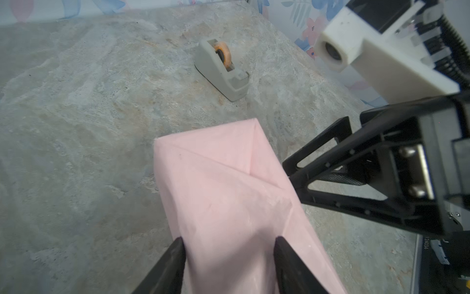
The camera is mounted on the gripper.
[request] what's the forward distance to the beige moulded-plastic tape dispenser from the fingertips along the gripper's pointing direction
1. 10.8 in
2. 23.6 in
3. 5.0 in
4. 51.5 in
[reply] 1
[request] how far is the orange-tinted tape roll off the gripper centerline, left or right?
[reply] Left: 0.6 in.
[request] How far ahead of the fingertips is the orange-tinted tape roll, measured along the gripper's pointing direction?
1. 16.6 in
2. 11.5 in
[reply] 2
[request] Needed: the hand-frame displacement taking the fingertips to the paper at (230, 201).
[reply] Right: 0.0 in; up: 0.7 in; forward: 0.5 in.
